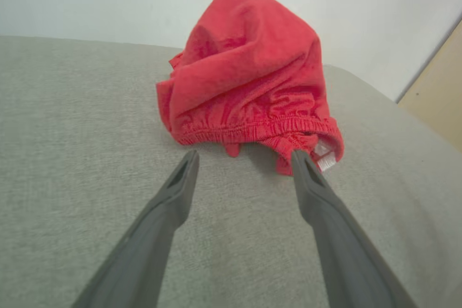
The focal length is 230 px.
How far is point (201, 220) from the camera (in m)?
0.17
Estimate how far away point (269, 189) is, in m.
0.21
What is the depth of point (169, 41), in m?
0.55
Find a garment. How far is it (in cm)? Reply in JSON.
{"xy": [243, 93], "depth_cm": 18.5}
